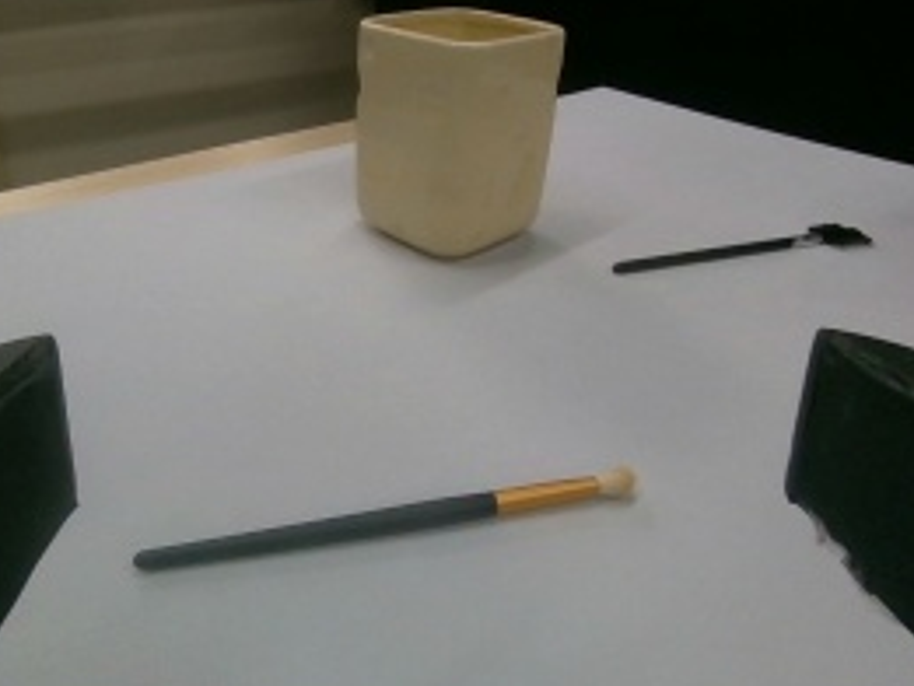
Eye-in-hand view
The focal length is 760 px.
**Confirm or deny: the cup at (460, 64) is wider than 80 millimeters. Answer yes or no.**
yes

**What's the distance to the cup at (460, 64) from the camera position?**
The distance from the camera to the cup at (460, 64) is 337 millimeters.

